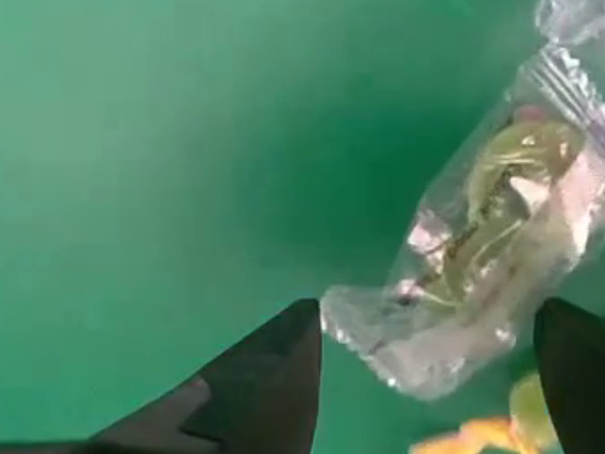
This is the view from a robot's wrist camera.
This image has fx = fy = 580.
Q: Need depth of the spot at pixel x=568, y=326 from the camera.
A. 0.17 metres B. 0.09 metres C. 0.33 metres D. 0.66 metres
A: B
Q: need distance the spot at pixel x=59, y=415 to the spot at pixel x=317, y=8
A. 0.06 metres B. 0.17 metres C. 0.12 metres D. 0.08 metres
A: C
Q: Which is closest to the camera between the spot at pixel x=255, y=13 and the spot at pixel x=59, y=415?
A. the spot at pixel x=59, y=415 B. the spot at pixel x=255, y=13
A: B
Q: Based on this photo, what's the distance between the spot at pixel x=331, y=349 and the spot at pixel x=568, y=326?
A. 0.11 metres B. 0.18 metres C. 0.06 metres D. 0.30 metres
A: C
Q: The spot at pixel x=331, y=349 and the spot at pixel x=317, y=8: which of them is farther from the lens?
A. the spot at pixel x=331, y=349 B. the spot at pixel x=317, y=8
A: A
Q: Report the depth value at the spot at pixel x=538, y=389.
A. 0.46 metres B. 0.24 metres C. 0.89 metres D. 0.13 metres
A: D
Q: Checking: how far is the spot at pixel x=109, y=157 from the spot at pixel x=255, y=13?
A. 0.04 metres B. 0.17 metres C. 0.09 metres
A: A
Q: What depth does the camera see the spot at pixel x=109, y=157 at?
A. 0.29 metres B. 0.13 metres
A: B
